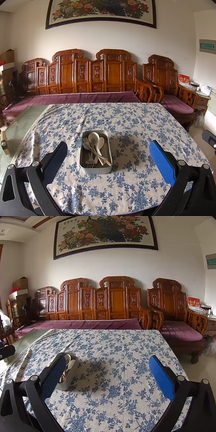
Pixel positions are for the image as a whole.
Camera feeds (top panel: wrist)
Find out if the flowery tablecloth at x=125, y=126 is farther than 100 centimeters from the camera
Nope.
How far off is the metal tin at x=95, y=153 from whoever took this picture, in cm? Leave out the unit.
40.3
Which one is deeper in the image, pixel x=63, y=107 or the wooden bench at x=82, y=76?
wooden bench at x=82, y=76
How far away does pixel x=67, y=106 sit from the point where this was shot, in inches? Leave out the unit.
32.5
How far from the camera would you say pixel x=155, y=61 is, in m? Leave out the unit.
1.408
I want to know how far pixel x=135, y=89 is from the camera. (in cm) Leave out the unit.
148.0
